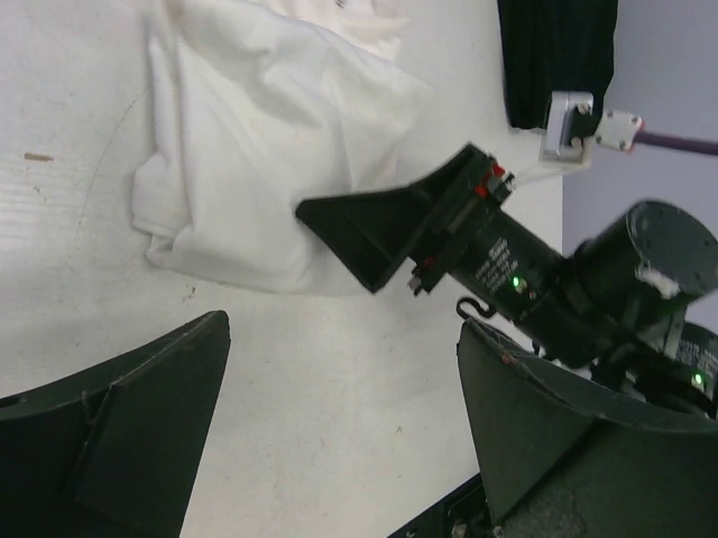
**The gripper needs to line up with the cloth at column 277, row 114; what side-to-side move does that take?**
left by 0.054 m

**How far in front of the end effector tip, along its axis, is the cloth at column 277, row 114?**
0.202 m

